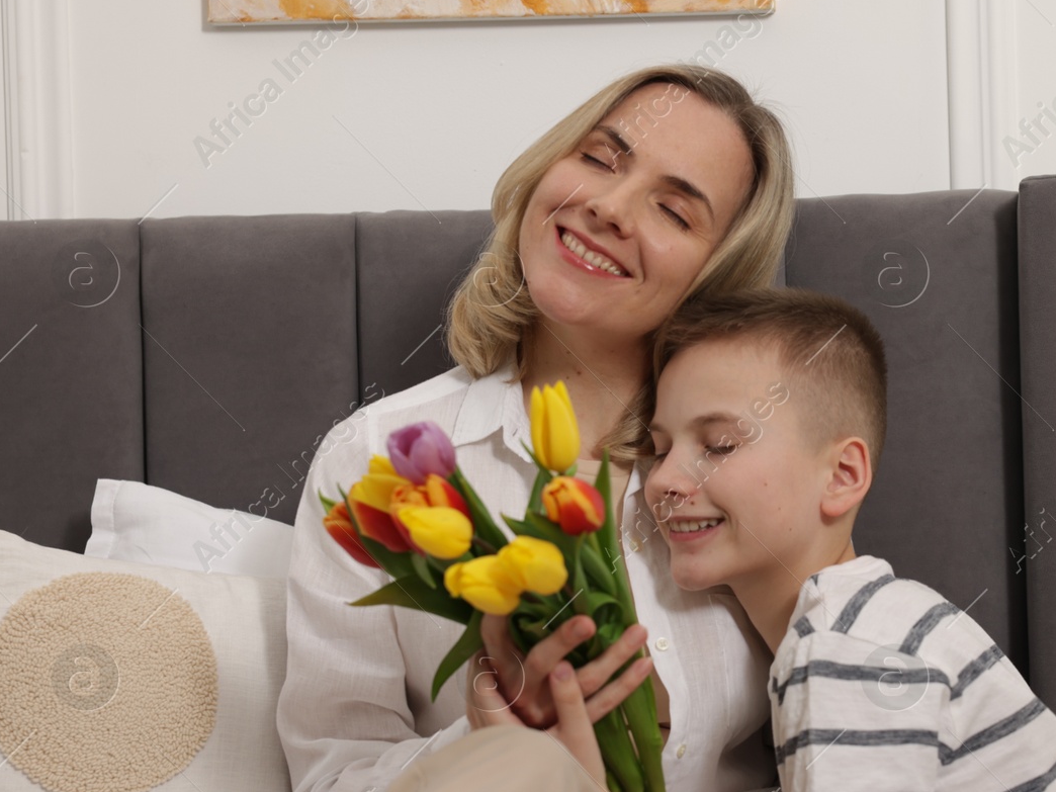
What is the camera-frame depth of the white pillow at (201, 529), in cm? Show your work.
Edge pixels: (90, 514), (291, 543)
Real size parallel to the image plane ~ 25.3 cm
Size in the image = sqrt((291 - 90)**2 + (543 - 514)**2) = 203 px
Focal length ~ 1200 px
Distance from the camera = focal length * real size / size in the image = 1200 * 25.3 / 203 = 149.6 cm
